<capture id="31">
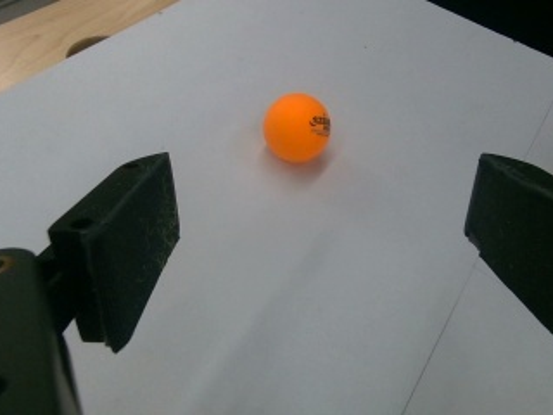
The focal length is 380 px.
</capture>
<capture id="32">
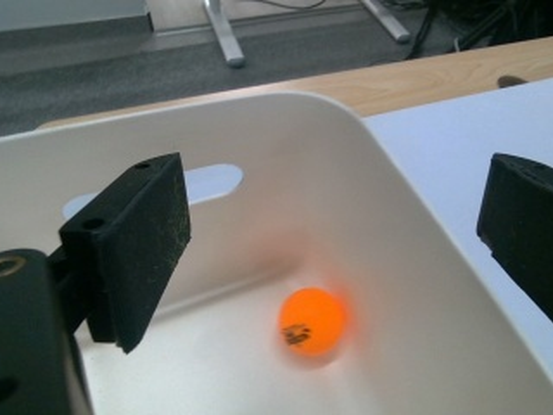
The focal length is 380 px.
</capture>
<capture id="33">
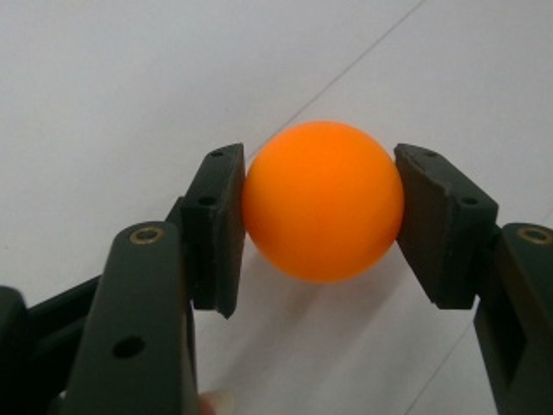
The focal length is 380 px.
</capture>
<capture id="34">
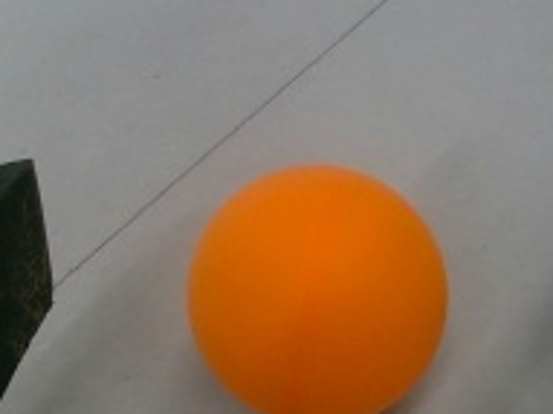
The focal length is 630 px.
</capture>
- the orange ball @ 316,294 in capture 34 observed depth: 0.08 metres.
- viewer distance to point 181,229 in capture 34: 0.12 metres.
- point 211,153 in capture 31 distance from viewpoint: 0.23 metres.
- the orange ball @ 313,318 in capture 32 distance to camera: 0.23 metres.
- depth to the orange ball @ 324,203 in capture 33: 0.09 metres.
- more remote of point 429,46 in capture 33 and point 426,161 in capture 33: Point 429,46 in capture 33.
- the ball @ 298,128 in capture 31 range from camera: 0.20 metres.
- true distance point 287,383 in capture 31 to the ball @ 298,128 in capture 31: 0.13 metres.
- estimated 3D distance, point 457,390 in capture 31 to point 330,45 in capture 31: 0.26 metres.
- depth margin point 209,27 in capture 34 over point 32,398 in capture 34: 0.03 metres.
